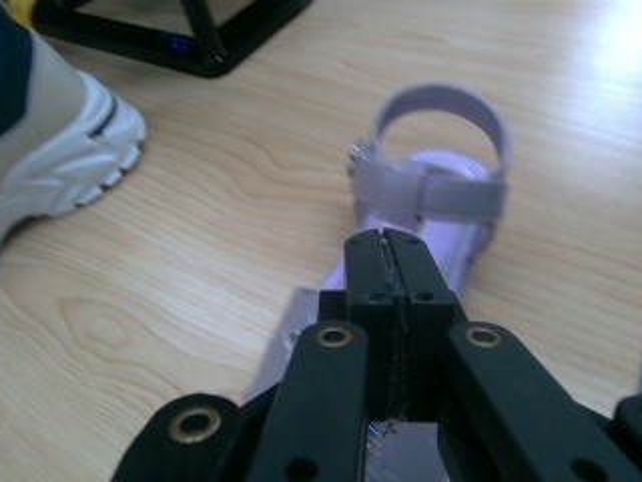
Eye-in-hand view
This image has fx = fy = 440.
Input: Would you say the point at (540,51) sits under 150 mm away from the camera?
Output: no
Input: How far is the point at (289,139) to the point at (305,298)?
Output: The distance is about 112 mm.
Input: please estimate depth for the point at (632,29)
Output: I'd estimate 288 mm.
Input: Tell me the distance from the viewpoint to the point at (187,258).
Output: About 220 mm from the camera.
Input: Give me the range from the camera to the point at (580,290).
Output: Looks like 179 mm.
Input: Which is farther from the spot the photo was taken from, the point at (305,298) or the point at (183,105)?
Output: The point at (183,105) is more distant.
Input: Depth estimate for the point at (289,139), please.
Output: It's roughly 266 mm from the lens.
